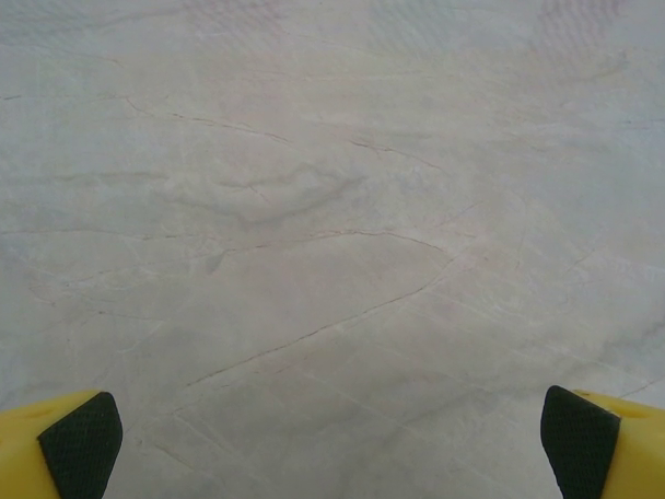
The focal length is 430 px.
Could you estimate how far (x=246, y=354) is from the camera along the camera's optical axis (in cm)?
15.7

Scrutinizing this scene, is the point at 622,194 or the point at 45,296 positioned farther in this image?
the point at 622,194

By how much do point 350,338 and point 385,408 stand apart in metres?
0.03

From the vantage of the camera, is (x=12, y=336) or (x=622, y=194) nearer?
(x=12, y=336)

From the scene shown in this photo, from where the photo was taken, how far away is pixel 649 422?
0.250ft

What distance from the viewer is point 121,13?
320mm

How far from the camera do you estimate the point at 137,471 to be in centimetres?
13.1

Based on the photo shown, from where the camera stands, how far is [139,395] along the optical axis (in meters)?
0.14

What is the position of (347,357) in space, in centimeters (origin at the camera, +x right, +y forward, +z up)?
(0.5, 15.8, -4.0)

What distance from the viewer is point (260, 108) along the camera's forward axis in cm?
25.1

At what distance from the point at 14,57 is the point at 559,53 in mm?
372

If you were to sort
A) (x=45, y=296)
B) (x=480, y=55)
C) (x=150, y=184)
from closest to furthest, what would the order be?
(x=45, y=296)
(x=150, y=184)
(x=480, y=55)

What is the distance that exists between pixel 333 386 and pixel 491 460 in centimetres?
5.6

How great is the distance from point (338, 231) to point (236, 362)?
0.07 m

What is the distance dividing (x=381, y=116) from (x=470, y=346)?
0.481 ft

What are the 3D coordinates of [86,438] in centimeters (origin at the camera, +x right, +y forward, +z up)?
(-5.1, 8.8, -4.0)

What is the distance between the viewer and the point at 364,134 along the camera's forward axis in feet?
0.79

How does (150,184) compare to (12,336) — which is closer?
(12,336)

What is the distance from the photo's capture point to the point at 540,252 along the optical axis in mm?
193

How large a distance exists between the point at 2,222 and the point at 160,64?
0.14 m

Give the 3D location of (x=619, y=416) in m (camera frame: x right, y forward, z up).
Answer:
(0.053, 0.079, -0.031)

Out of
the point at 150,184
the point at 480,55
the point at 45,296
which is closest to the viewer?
the point at 45,296

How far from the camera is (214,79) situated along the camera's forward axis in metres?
0.27
